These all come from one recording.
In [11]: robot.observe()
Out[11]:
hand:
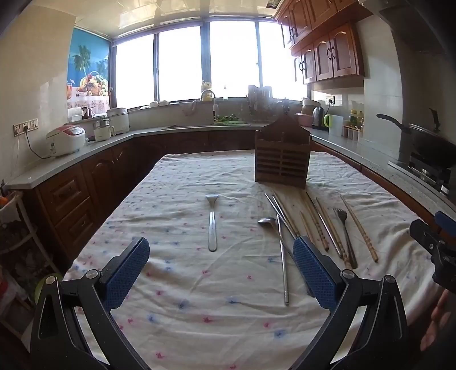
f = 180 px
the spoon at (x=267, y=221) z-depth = 0.299 meters
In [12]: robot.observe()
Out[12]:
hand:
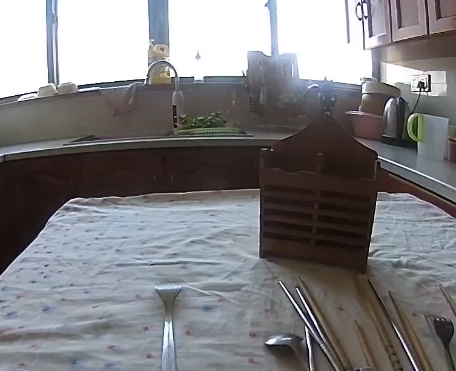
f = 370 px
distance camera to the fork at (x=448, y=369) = 0.249 meters
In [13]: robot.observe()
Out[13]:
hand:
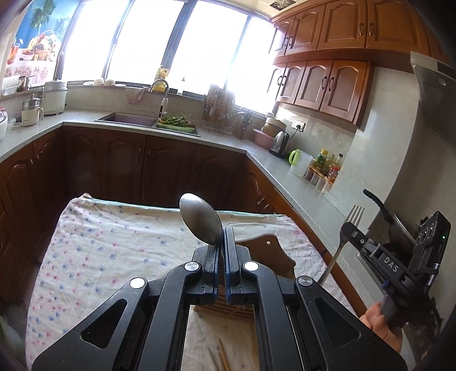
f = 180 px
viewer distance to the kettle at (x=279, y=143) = 1.360 meters
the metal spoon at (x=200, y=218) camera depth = 0.105 meters
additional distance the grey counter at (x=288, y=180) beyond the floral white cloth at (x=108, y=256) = 0.644 meters
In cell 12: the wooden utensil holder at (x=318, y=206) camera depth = 0.440 meters
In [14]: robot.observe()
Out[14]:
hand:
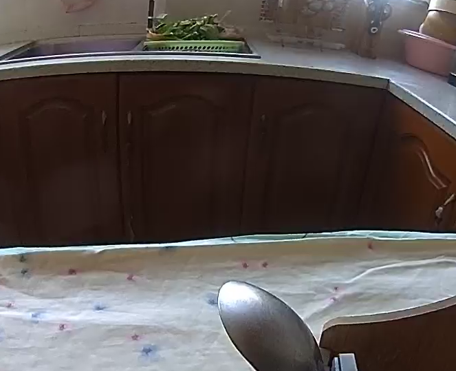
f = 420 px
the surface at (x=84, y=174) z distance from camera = 1.148 meters
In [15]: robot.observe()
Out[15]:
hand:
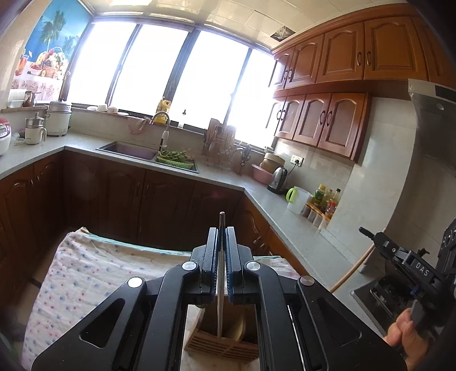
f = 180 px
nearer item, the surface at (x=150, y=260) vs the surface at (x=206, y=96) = the surface at (x=150, y=260)
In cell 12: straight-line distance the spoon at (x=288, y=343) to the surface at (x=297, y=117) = 1.674 meters
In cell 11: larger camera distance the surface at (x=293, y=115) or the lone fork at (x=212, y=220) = the surface at (x=293, y=115)
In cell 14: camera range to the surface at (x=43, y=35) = 1.447 meters
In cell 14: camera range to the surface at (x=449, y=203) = 0.767 meters
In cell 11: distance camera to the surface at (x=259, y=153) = 0.439 meters
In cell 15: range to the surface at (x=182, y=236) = 1.342 meters
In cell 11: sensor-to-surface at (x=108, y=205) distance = 1.096 meters
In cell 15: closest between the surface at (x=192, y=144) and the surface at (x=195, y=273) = the surface at (x=195, y=273)
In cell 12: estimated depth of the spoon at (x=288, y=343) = 0.287 meters
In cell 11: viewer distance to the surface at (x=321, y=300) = 0.061 meters
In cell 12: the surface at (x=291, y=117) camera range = 1.854 meters
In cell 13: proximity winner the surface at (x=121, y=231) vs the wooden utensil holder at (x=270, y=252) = the wooden utensil holder at (x=270, y=252)
